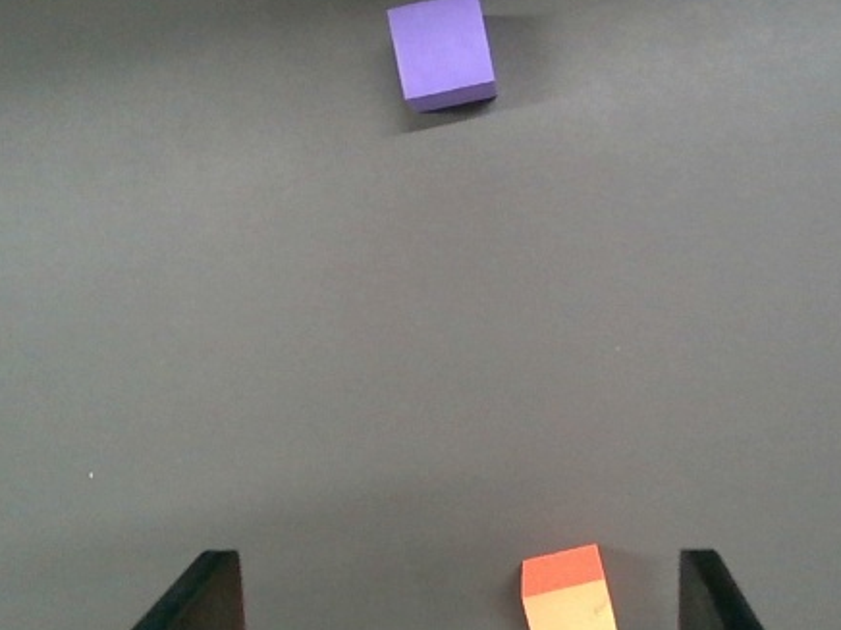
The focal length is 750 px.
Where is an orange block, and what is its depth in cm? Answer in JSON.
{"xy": [569, 609], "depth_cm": 54.2}
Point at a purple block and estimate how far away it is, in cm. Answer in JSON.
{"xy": [444, 49], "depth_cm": 50.0}
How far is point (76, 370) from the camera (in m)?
0.587
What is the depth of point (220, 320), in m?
0.578
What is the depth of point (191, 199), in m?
0.567
